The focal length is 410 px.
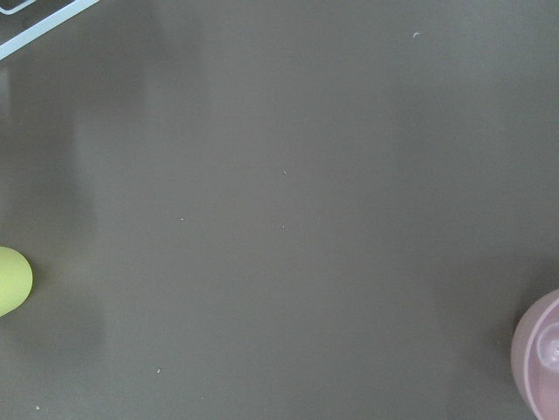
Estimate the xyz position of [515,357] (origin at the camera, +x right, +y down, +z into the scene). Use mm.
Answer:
(202, 125, 346)

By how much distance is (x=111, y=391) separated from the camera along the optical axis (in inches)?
13.97

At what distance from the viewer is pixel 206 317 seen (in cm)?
36.0

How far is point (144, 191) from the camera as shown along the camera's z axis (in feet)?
1.19

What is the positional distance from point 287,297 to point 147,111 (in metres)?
0.21

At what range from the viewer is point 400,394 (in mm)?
362

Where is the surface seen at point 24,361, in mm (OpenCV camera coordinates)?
(-223, 131, 354)

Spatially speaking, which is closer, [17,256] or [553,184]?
[17,256]

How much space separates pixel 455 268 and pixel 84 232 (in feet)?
1.10

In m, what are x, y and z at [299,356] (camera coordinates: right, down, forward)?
(0.017, 0.129, 0.361)

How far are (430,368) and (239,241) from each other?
20.6 cm

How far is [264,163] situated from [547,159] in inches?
10.31

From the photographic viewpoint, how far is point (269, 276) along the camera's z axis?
36.3 cm

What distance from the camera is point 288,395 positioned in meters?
0.36

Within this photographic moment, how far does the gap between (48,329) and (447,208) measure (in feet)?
1.22

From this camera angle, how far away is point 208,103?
36.7 cm

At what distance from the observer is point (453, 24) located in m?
0.38

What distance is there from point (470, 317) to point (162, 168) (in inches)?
12.15

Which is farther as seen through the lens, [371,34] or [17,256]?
[371,34]

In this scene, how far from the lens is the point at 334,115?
37.0 centimetres
